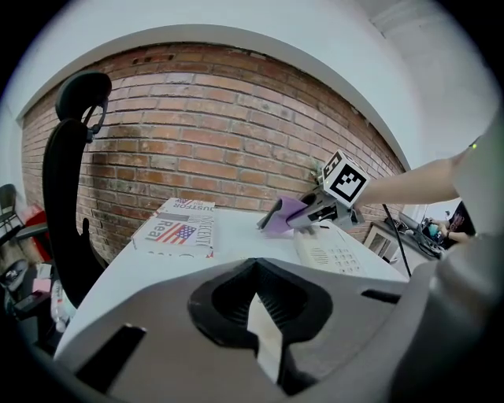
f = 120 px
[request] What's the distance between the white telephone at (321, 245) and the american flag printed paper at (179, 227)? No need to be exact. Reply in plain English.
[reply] roughly 35 cm
